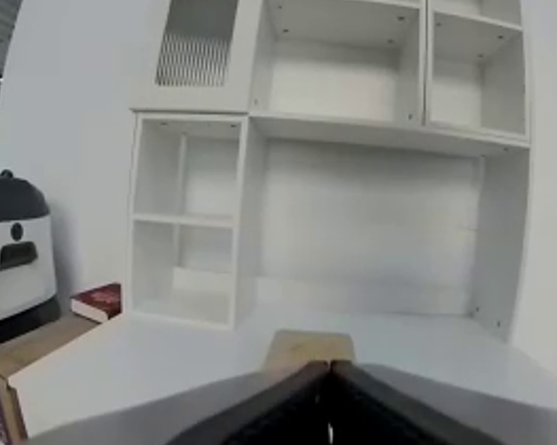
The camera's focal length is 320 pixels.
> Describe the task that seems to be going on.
The gripper seems to be picking up or placing a tan block on a white desk.
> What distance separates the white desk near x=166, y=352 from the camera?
61.2cm
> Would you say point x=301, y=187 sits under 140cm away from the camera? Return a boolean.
True
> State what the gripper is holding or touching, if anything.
Possibly the tan block
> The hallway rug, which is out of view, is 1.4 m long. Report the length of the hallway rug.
The hallway rug is 1.4 m long.
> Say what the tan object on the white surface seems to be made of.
Possibly wood
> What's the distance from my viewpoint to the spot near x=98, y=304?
90.5cm
